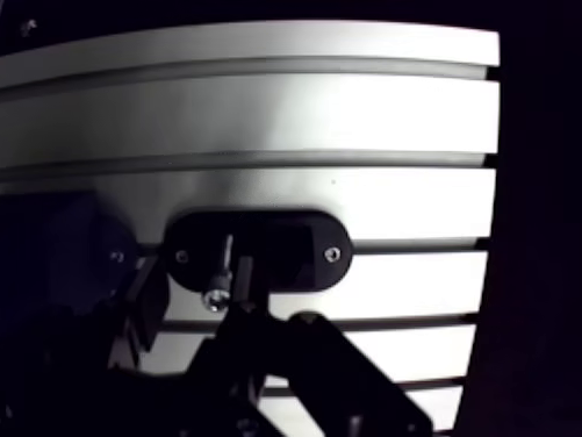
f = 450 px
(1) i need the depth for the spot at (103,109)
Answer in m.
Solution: 0.226
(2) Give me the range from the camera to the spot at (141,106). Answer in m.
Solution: 0.226
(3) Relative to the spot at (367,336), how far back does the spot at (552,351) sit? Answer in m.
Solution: 1.075
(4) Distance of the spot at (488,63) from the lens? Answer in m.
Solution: 0.219
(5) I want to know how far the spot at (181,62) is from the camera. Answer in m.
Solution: 0.220
